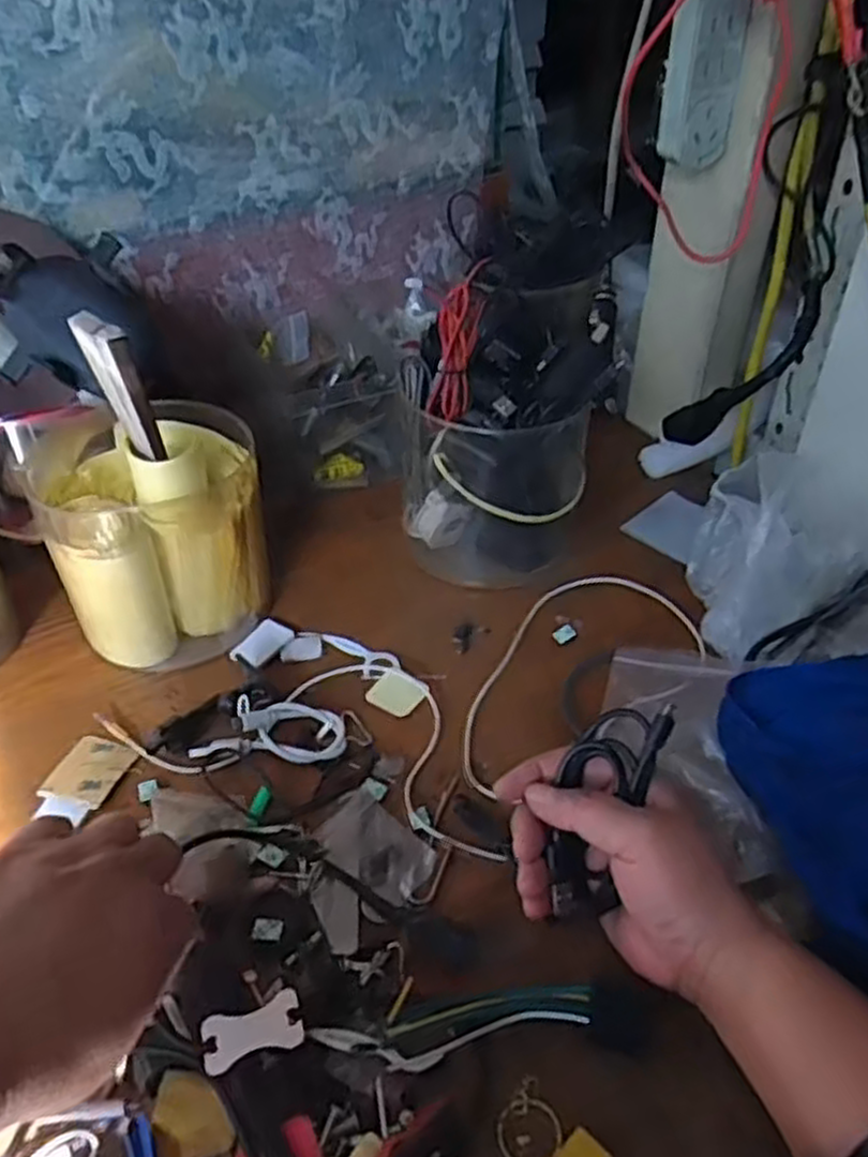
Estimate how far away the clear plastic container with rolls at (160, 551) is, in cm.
53.5
